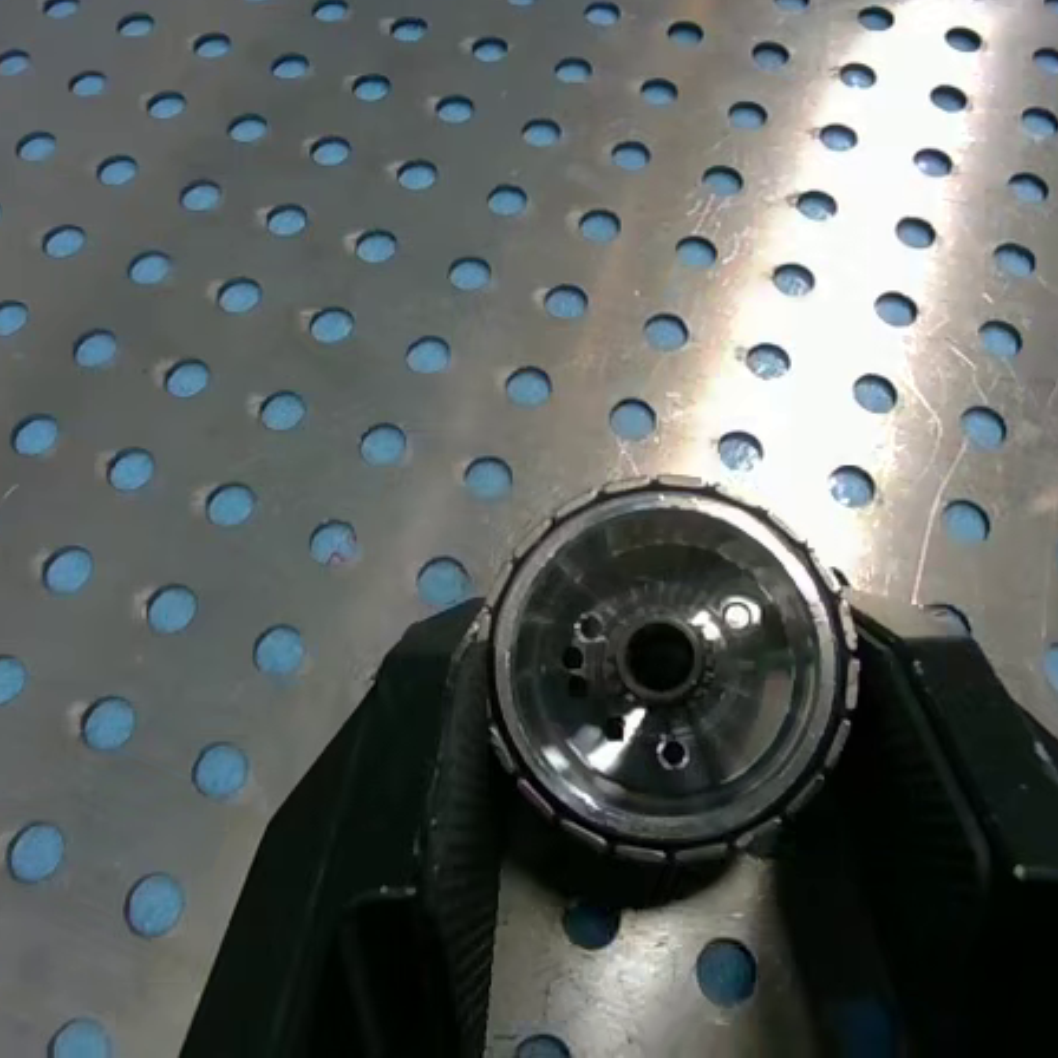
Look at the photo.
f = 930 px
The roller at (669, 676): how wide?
~39 millimeters
